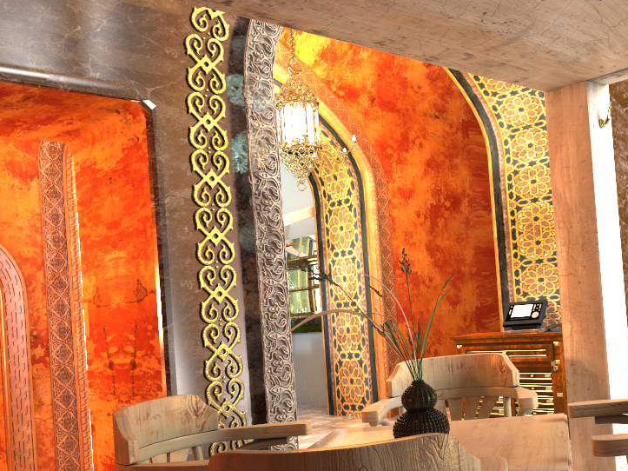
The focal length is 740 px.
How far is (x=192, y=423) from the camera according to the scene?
10.2 feet

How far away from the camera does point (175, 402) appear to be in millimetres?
3083

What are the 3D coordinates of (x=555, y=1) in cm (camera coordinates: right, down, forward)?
(89, -89, 273)

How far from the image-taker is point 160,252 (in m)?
4.44

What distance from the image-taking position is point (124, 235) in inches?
188

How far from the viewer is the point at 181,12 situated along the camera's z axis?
470 cm

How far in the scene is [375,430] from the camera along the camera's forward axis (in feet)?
9.84

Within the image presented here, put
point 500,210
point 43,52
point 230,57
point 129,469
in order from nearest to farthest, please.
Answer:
point 129,469 < point 43,52 < point 230,57 < point 500,210

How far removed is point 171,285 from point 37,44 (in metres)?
1.41

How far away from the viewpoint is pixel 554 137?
143 inches

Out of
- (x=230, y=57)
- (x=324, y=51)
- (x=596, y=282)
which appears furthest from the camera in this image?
(x=324, y=51)

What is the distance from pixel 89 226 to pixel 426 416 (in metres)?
3.32

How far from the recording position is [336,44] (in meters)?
9.40

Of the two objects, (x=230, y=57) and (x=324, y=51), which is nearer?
(x=230, y=57)

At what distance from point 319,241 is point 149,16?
6.13 m

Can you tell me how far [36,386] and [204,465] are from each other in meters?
5.15

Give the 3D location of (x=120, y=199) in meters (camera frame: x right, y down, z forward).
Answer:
(-1.14, -0.21, 4.81)

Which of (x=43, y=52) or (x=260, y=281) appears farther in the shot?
(x=260, y=281)

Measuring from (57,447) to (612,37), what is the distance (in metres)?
6.03

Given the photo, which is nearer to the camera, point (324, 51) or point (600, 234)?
point (600, 234)

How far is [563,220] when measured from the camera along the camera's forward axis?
357 cm

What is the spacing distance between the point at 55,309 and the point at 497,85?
15.5 feet

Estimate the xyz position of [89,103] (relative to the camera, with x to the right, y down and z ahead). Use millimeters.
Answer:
(-1225, -720, 4496)
